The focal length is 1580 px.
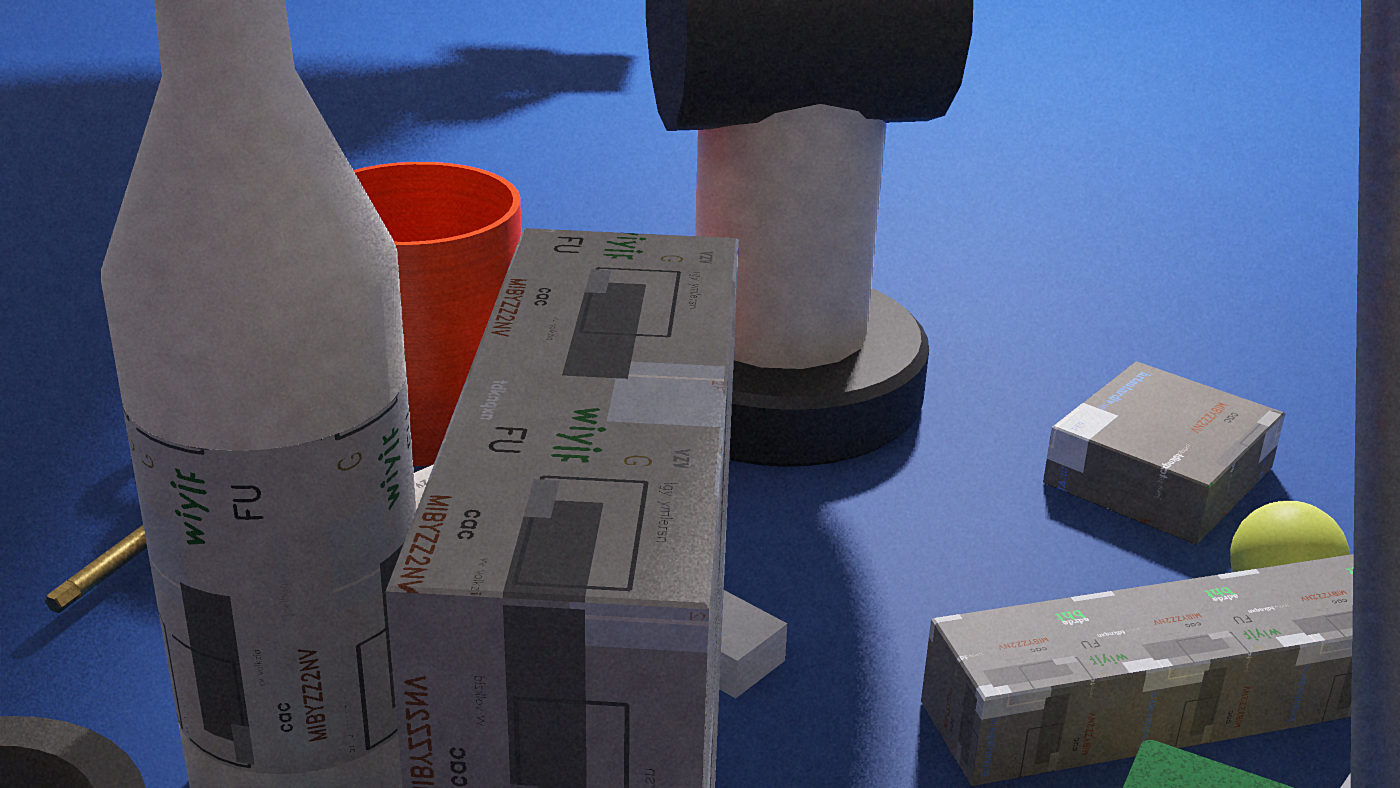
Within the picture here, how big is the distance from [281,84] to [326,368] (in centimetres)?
7.1

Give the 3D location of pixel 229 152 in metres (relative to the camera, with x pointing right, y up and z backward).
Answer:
(-0.114, 0.058, -0.381)

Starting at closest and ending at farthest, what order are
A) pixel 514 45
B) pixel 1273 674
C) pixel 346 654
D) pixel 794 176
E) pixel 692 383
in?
1. pixel 692 383
2. pixel 346 654
3. pixel 1273 674
4. pixel 794 176
5. pixel 514 45

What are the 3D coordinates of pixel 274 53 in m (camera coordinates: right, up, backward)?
(-0.103, 0.083, -0.383)

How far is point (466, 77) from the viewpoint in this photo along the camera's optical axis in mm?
1134

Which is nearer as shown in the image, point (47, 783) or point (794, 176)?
point (47, 783)

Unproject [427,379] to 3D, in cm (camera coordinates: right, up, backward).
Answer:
(-11.4, 0.6, -65.9)

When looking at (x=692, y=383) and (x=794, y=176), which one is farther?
(x=794, y=176)

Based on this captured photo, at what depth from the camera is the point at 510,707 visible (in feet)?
0.945

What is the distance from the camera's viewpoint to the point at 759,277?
0.672 metres

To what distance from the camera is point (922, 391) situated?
71.6 cm

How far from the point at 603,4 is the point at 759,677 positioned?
2.843 feet

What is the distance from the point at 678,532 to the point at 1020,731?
256 mm

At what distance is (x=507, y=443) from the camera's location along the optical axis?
1.048 ft

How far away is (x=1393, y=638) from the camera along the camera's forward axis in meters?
0.248

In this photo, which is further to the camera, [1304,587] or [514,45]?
[514,45]

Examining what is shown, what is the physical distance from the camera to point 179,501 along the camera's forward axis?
0.415m

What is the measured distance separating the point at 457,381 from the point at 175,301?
0.280 meters

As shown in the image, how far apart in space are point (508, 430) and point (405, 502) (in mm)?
133

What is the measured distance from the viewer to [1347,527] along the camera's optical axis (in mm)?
657

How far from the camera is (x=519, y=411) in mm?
331

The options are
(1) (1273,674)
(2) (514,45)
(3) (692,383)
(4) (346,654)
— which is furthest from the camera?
(2) (514,45)

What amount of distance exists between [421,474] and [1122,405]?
0.986 ft
